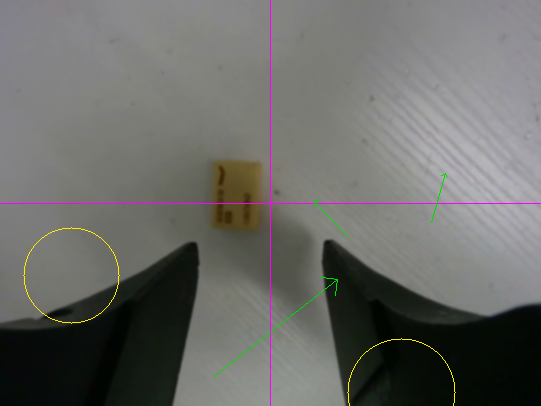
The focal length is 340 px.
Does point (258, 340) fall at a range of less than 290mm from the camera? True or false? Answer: true
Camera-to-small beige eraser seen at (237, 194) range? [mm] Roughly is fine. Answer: 155mm
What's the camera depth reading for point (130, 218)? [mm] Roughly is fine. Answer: 174mm
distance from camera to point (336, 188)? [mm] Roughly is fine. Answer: 162mm
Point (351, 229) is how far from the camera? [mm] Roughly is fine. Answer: 164mm
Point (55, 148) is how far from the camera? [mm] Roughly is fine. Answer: 173mm
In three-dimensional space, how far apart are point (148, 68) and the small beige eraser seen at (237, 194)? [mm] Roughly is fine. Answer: 77mm
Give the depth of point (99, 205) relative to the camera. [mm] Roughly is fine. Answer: 175mm
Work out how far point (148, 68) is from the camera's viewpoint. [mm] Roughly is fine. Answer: 163mm
